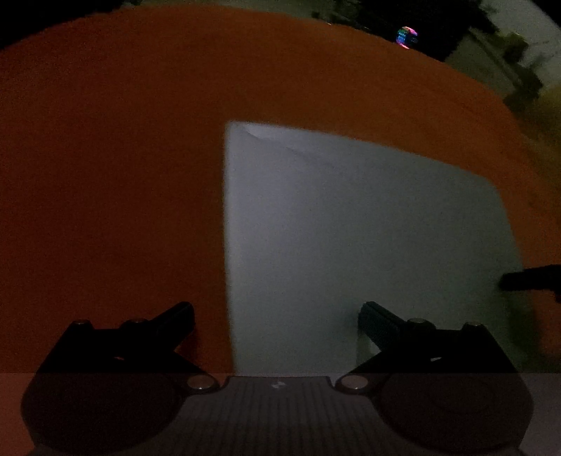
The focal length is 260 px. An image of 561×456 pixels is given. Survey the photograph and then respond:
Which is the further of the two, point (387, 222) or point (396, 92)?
point (396, 92)

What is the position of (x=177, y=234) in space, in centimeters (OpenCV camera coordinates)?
(-7.4, -0.7, 17.9)

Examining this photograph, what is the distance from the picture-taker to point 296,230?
0.176 metres

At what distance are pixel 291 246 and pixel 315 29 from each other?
0.445m

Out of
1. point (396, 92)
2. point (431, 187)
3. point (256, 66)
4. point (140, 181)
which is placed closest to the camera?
point (140, 181)

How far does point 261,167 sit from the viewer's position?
7.36 inches

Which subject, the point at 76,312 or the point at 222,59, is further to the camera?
the point at 222,59

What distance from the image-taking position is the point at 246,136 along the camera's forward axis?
7.64 inches

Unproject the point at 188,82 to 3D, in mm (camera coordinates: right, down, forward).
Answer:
(-99, -176, 234)

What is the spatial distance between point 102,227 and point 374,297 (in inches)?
8.11

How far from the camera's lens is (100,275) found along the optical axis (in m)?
0.153

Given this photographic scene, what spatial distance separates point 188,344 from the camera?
0.155 meters

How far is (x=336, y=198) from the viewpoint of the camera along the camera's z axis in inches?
7.54

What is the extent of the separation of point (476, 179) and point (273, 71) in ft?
0.980

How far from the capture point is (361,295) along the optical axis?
0.560ft

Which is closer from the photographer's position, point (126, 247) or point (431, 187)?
point (126, 247)

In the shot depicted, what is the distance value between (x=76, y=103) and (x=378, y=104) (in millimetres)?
383

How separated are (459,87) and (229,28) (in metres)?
0.562

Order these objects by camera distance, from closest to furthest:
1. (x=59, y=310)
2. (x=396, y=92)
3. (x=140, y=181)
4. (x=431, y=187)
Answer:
1. (x=59, y=310)
2. (x=140, y=181)
3. (x=431, y=187)
4. (x=396, y=92)

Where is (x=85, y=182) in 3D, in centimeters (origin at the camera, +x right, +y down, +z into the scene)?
(-16.2, -5.1, 17.0)

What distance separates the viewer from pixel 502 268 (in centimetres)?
22.6

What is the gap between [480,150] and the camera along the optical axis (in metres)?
0.365

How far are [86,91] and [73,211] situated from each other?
0.534 feet
